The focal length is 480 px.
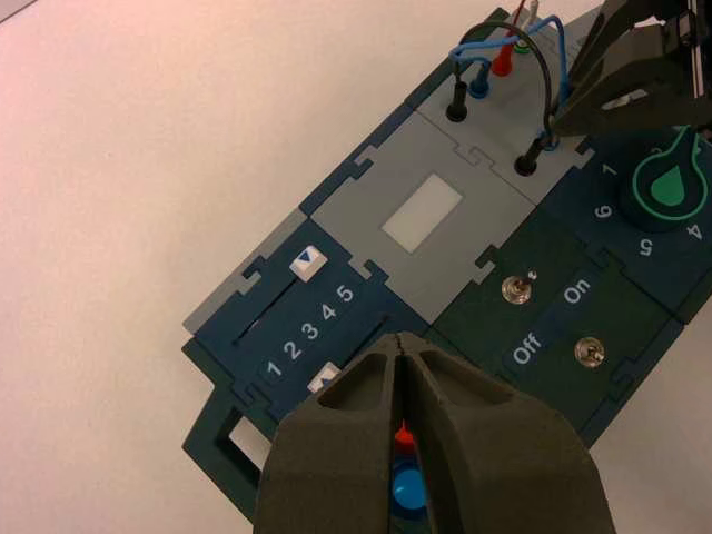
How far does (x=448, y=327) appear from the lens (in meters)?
0.28

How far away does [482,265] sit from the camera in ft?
0.94

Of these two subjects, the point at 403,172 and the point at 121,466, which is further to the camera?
the point at 121,466

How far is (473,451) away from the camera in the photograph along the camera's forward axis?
0.07m

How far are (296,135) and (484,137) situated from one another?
17.1cm

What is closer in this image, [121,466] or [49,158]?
[121,466]

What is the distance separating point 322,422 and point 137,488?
13.22 inches

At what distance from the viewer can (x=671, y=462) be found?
0.33m

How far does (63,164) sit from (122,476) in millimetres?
264

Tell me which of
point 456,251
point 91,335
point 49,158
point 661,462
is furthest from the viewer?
point 49,158

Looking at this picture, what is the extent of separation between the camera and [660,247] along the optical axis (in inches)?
11.08

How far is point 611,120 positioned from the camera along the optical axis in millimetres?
242

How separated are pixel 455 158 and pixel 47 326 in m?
0.34

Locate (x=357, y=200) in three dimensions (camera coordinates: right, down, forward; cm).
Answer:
(0.1, -4.1, 30.1)

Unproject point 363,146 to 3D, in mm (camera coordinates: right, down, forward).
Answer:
(5, -78, 311)

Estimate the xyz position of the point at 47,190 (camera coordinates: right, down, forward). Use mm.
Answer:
(-262, -65, 413)

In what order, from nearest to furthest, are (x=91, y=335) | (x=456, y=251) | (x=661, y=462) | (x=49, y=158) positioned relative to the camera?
(x=456, y=251), (x=661, y=462), (x=91, y=335), (x=49, y=158)

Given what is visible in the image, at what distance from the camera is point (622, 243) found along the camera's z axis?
28.4 centimetres

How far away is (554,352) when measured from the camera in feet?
0.89

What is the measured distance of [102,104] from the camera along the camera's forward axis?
43.0 cm

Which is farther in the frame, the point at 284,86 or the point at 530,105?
the point at 284,86

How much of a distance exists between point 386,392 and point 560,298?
0.705 feet

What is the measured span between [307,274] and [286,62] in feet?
0.77
